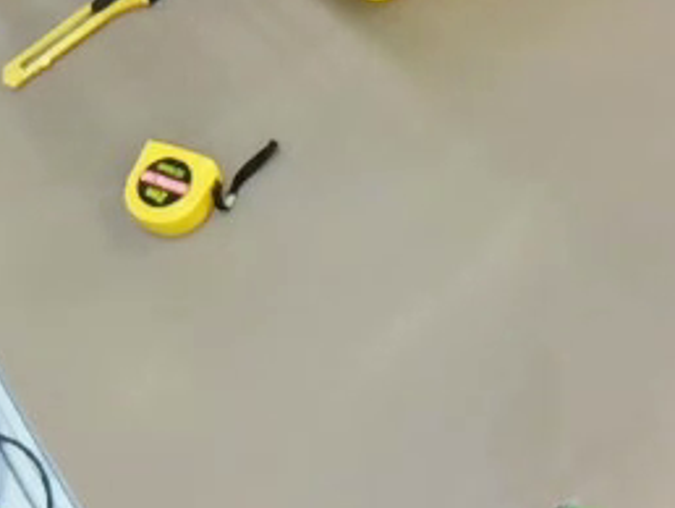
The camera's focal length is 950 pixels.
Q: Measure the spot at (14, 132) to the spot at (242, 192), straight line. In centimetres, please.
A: 19.2
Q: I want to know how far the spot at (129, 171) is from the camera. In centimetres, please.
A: 65.5
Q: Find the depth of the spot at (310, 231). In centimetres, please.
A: 61.3
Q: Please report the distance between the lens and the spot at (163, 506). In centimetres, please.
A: 55.2
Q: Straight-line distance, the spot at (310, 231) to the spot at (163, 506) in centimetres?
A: 19.7
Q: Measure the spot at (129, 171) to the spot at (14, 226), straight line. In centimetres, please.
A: 9.2
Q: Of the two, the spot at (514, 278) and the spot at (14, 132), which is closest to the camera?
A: spot at (514, 278)
